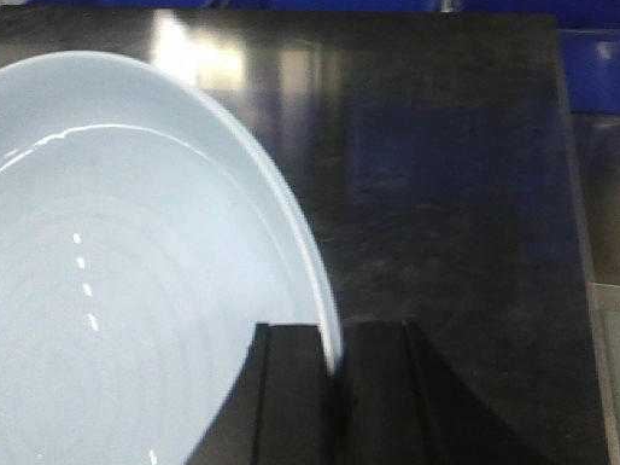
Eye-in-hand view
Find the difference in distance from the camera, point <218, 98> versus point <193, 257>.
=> 0.347 m
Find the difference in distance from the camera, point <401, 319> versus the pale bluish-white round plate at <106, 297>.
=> 0.158 m
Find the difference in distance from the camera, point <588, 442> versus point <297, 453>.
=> 0.214 m
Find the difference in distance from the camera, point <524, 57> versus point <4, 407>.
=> 0.317 m
